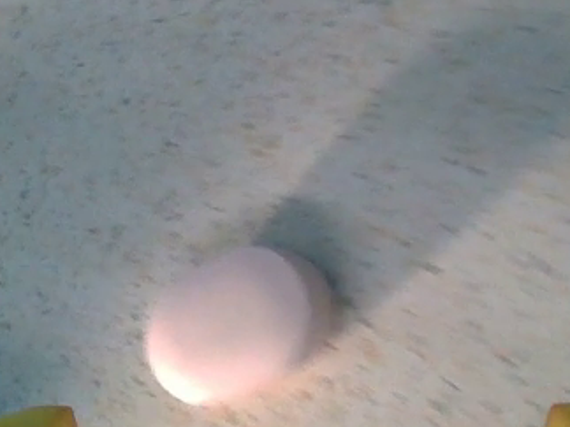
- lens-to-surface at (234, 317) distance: 202 mm
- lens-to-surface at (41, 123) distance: 291 mm
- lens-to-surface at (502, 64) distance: 200 mm
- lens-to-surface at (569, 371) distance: 182 mm
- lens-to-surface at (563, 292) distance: 185 mm
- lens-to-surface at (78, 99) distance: 282 mm
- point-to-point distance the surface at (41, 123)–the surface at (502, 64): 190 mm
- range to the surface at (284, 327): 196 mm
